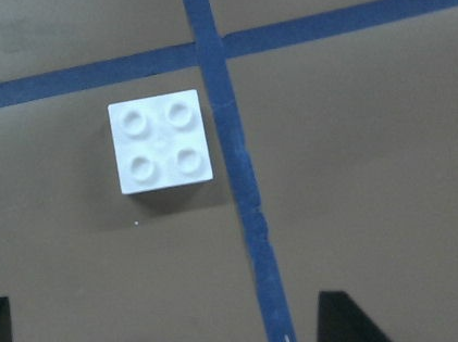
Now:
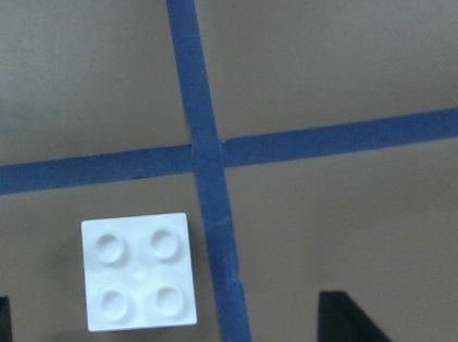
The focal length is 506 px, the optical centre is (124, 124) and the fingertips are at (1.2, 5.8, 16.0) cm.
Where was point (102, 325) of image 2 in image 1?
[133, 186]
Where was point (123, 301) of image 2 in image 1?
[149, 165]
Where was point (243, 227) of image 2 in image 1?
[246, 106]
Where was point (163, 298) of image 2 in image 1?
[183, 159]
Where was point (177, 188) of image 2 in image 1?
[186, 78]
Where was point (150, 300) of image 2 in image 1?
[172, 162]
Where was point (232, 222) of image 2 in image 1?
[236, 103]
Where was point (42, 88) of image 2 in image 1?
[61, 7]
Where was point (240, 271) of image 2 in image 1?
[247, 144]
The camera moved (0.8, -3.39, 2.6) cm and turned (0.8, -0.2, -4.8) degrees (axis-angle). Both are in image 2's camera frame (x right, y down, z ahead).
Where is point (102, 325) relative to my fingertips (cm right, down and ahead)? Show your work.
Same point in image 1: (133, 186)
Lens distortion: small
With the camera's turn undone = (133, 186) rotated by (-0.8, 0.2, 4.8) degrees = (129, 194)
Parallax in y = 194 - 325 = -131 px
Pixels from centre = 194 - 124 = 70 px
Depth = (focal length * move down - pixels from centre * move ahead) / parallax = (506 * (-3.39) - 70 * 2.6) / (-131) = (-1715.34 - 182) / (-131) = -1897.34 / (-131) = 14.5 cm
Right of the camera = (x - centre x) * depth / focal length = (102 - 124) * 14.5 / 506 = -0.6 cm
Down from the camera = (y - centre y) * depth / focal length = (325 - 124) * 14.5 / 506 = 5.8 cm
Offset = (right, down, depth) - fingertips = (-0.6, 5.8, 14.5) - (1.2, 5.8, 16.0) = (-1.8, 0.0, -1.5) cm
Is that point where the fingertips would close? yes
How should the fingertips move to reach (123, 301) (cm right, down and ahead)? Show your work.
Same point in image 1: (149, 165)
Lens distortion: small
With the camera's turn undone = (149, 165) rotated by (-0.8, 0.2, 4.8) degrees = (147, 174)
Parallax in y = 174 - 301 = -127 px
Pixels from centre = 174 - 124 = 50 px
Depth = (focal length * move down - pixels from centre * move ahead) / parallax = (506 * (-3.39) - 50 * 2.6) / (-127) = (-1715.34 - 130) / (-127) = -1845.34 / (-127) = 14.5 cm
Right of the camera = (x - centre x) * depth / focal length = (123 - 124) * 14.5 / 506 = 0.0 cm
Down from the camera = (y - centre y) * depth / focal length = (301 - 124) * 14.5 / 506 = 5.1 cm
Offset = (right, down, depth) - fingertips = (0.0, 5.1, 14.5) - (1.2, 5.8, 16.0) = (-1.2, -0.7, -1.5) cm
Is that point where the fingertips would close? yes
